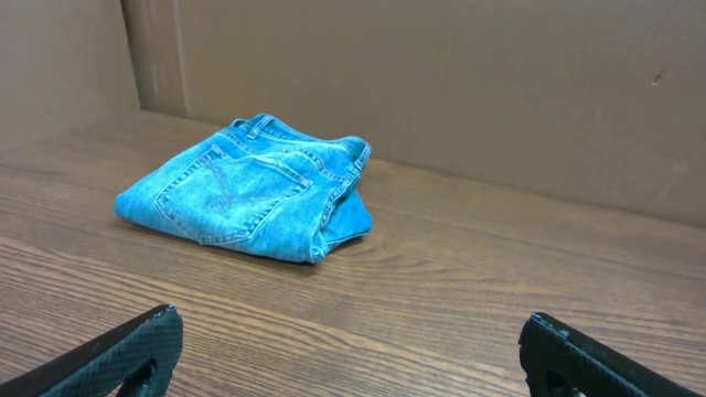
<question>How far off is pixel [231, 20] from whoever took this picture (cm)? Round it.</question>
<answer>The camera is 56 centimetres from pixel [231, 20].</answer>
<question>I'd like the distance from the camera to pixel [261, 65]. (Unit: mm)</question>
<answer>Somewhere near 589 millimetres.</answer>
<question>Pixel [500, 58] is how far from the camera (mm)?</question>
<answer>I'd say 501 millimetres.</answer>
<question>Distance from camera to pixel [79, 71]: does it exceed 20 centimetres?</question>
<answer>Yes</answer>
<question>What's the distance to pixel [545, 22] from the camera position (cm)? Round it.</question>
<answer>I'd estimate 47 centimetres.</answer>
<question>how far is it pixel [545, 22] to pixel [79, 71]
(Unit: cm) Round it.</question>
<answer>69 centimetres</answer>
